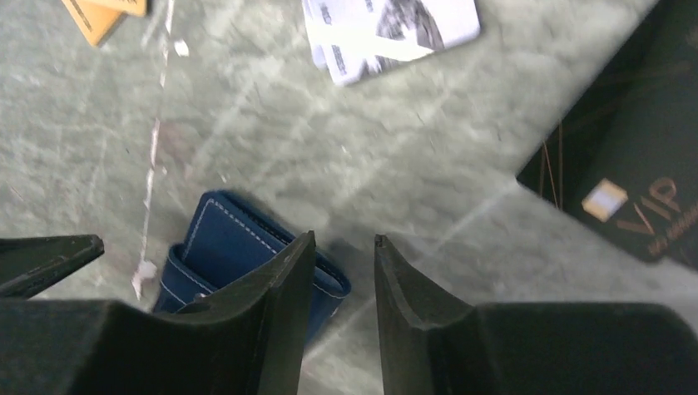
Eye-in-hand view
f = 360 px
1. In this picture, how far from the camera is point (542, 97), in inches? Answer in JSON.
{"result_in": 4.6}
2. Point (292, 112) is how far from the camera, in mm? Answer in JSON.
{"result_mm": 151}
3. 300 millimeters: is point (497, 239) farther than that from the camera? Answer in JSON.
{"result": false}
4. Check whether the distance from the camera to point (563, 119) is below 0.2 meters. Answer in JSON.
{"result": true}
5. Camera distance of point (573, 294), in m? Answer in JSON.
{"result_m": 0.131}
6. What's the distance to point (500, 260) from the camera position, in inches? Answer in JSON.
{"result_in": 5.4}
